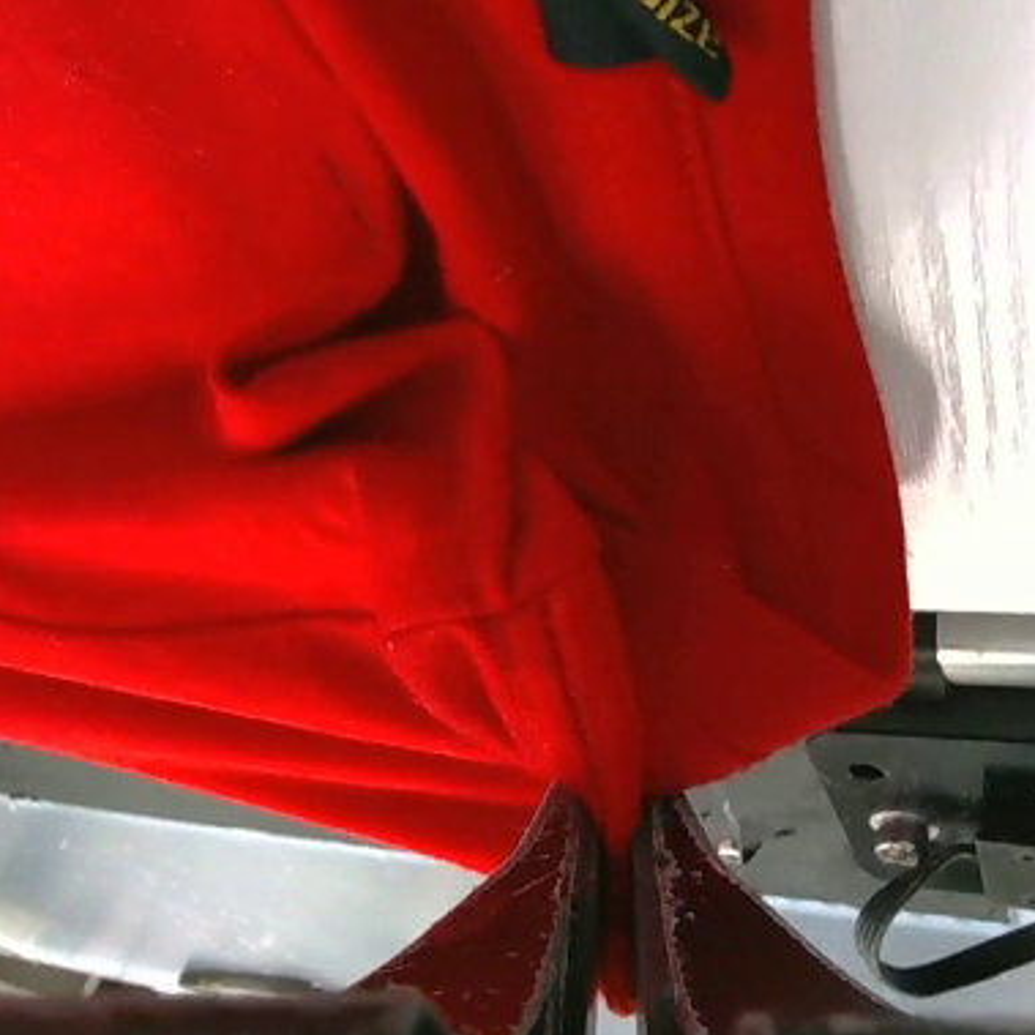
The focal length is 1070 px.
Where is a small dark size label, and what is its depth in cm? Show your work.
Pixel: (640, 17)
Opposite edges: (547, 38), (719, 38)
Size in the image = 719 - 547 = 172 px
Actual size: about 1.6 cm
Depth = focal length * actual size / size in the image = 1070 * 1.6 / 172 = 10.0 cm
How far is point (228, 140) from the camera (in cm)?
11.7
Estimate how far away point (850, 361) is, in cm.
11.9
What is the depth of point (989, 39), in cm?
8.9
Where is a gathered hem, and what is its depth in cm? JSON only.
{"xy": [624, 806], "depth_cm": 12.4}
